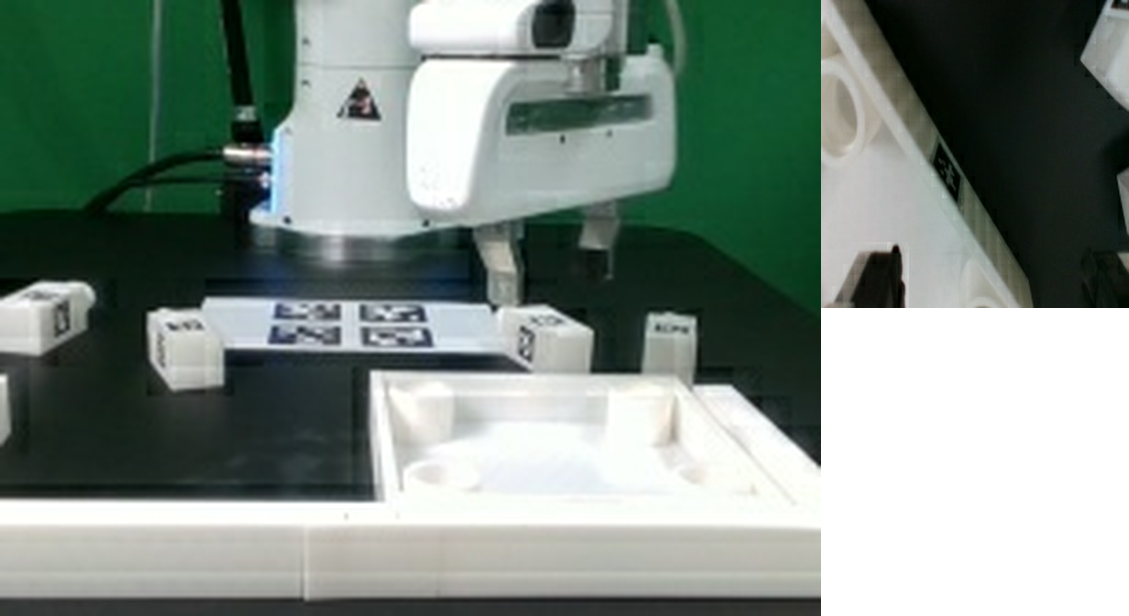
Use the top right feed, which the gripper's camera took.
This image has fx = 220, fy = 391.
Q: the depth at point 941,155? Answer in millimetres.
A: About 136 mm from the camera.
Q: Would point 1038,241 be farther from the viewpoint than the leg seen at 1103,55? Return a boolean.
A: true
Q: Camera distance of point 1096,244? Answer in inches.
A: 6.4 in from the camera.
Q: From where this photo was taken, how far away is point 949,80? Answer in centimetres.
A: Around 13.7 cm.
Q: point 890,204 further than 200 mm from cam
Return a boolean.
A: false
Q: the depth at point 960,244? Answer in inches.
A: It's roughly 6.3 in from the lens.
